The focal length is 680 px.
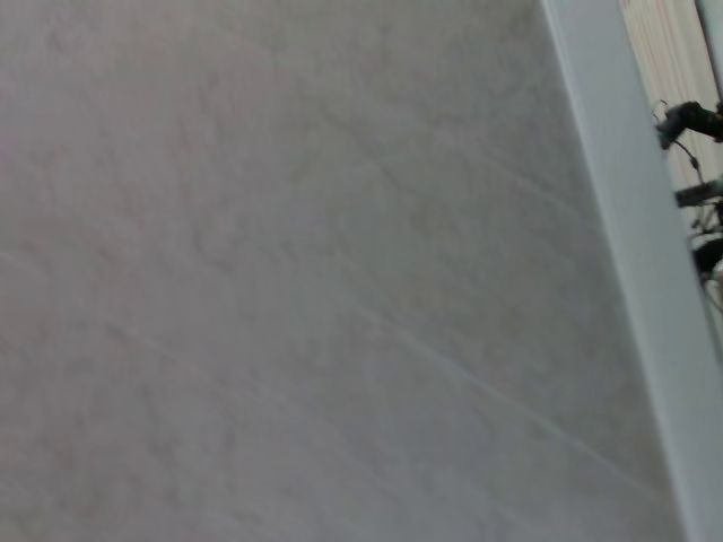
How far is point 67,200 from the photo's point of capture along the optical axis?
510 mm

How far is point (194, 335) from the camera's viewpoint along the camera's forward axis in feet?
1.695

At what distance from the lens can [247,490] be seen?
51.6cm

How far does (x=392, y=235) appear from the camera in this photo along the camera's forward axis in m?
0.535

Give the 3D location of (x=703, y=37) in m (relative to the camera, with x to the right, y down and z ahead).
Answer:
(1.337, -0.941, 2.764)

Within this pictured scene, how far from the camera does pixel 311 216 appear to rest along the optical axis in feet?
1.736

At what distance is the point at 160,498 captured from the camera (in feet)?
1.672

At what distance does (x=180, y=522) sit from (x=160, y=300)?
0.540ft

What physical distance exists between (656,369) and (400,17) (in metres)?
0.344

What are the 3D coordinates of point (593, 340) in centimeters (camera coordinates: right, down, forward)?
(17.9, 5.4, 54.8)

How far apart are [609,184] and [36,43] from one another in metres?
0.451

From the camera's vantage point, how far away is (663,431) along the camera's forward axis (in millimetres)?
547

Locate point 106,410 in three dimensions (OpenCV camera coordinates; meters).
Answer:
(-0.193, 0.102, 0.509)

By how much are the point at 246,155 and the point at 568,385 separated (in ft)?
1.017

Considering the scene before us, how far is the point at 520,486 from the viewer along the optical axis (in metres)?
0.537

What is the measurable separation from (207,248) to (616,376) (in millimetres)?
337

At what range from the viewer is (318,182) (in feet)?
1.741

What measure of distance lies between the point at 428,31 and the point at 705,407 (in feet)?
1.211
